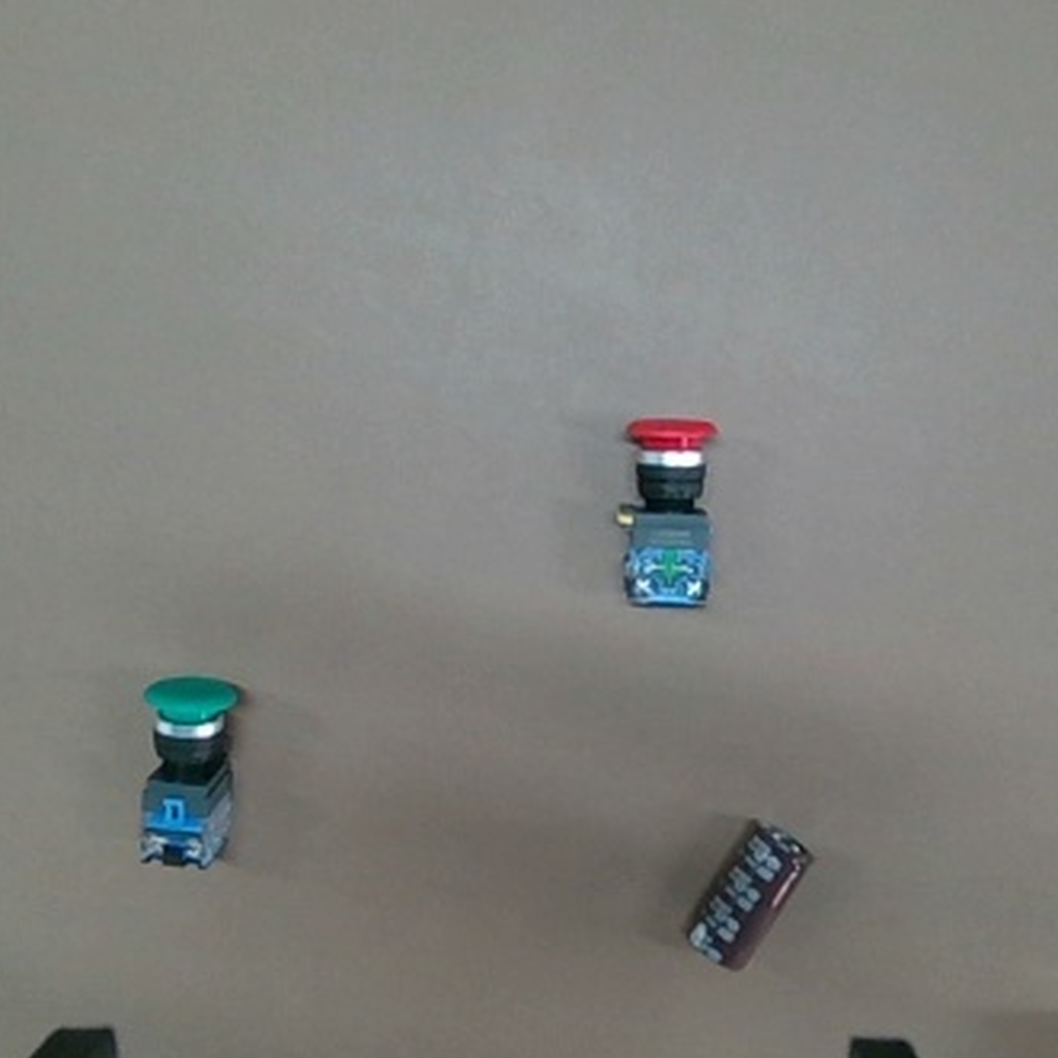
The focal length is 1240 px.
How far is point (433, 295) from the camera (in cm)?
53.5
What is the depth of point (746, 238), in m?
0.530
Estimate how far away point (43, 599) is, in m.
0.557
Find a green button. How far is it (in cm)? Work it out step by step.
Position in the image: (190, 701)
Edge pixels: (145, 700), (238, 700)
Apparent size = 238 − 145 = 93 px
Actual size ≈ 3.8 cm
Distance from the camera = focal length × actual size / apparent size = 1240 × 3.8 / 93 = 50.7 cm
